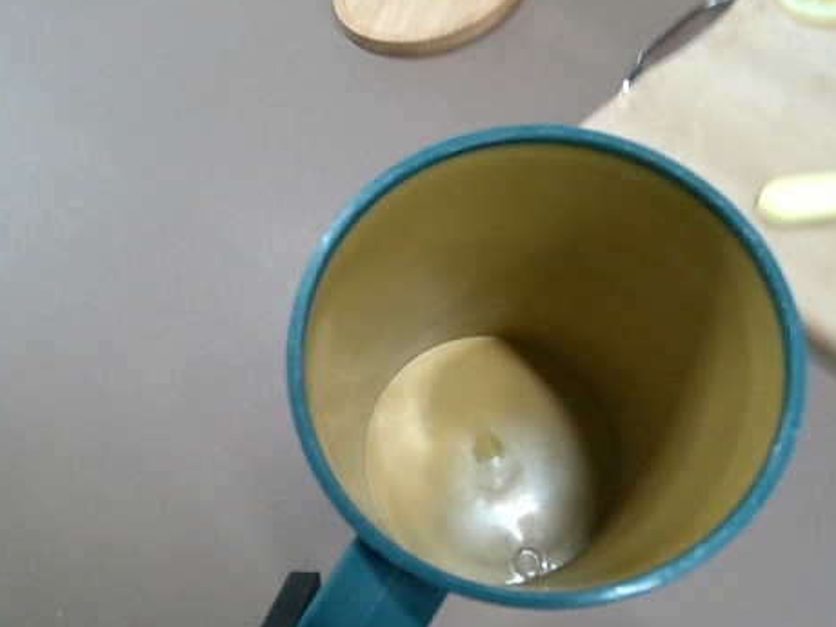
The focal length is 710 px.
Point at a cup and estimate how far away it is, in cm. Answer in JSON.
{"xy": [547, 340], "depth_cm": 17.9}
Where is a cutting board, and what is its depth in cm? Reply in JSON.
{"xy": [766, 97], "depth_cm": 37.5}
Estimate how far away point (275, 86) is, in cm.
49.1
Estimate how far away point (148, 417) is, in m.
0.391
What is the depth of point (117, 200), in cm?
47.6
